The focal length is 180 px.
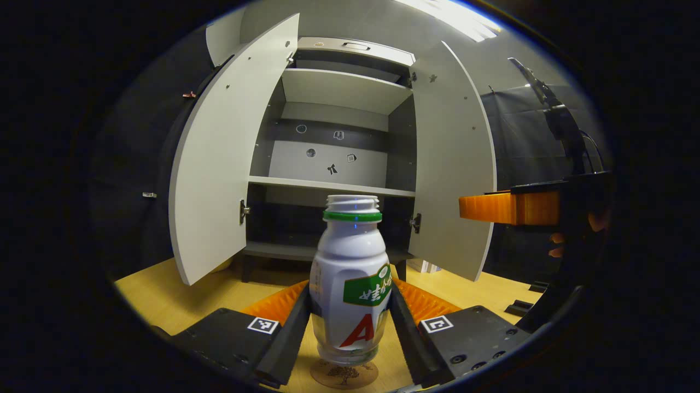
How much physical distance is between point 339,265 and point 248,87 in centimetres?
40.3

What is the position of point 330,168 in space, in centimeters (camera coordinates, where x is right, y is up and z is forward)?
(-7.6, 14.8, 72.5)

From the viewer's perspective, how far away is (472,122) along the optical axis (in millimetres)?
269

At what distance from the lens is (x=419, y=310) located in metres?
0.08

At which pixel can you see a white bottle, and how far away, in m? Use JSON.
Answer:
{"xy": [350, 284], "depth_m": 0.092}

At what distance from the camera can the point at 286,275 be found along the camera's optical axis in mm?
502

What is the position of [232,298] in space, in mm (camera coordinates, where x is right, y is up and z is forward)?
(-298, -290, 303)

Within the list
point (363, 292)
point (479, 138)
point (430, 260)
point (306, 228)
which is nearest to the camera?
point (363, 292)

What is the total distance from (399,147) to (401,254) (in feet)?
1.49

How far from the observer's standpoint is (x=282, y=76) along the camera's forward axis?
0.45 metres

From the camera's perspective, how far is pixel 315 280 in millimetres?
103

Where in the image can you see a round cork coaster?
(344, 375)

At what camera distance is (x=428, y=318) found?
6.7 centimetres

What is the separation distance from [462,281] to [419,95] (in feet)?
2.49

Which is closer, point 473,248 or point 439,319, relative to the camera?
point 439,319

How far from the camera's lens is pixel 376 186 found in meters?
0.77

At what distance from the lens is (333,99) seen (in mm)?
644

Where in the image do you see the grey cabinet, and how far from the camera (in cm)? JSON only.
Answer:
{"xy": [339, 185], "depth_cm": 43.1}

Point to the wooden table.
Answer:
(158, 295)

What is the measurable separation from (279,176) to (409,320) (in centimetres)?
72.1

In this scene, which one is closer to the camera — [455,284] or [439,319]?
[439,319]
